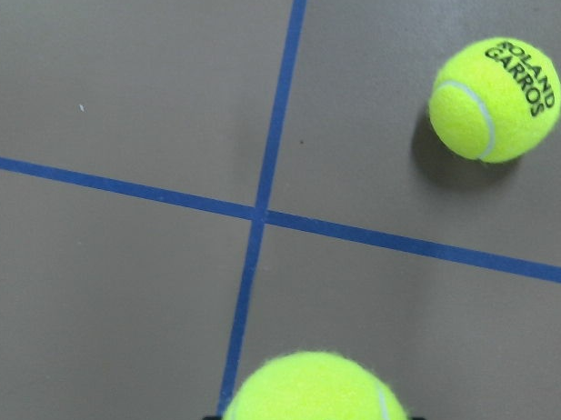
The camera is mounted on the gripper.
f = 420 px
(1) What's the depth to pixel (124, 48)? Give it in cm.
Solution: Approximately 34.2 cm.
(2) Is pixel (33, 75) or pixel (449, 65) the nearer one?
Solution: Pixel (449, 65), by the look of it.
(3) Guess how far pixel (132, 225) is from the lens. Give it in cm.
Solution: The depth is 34.1 cm.
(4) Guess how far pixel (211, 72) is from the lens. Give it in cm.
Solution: Roughly 32.6 cm from the viewpoint.
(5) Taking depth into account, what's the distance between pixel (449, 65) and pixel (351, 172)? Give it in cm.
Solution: About 9.4 cm.
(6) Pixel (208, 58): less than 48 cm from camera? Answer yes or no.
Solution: Yes
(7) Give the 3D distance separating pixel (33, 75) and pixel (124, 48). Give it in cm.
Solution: It's about 9.0 cm.
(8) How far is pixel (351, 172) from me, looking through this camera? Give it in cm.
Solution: Somewhere near 30.4 cm.
